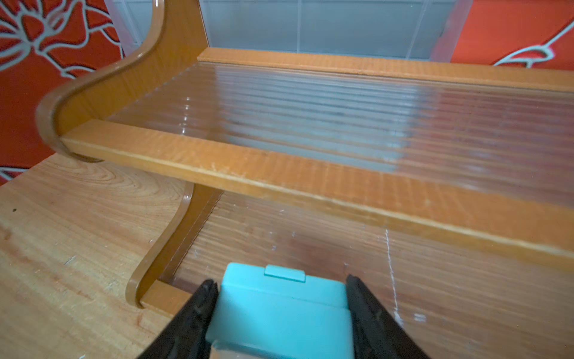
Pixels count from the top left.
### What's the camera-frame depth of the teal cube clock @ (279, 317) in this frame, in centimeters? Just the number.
8

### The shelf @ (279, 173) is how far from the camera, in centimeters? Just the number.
8

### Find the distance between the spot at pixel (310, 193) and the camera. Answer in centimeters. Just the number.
8

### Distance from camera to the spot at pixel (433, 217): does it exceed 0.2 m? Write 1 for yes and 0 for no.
0

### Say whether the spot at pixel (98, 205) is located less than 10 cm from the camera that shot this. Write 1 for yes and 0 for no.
0

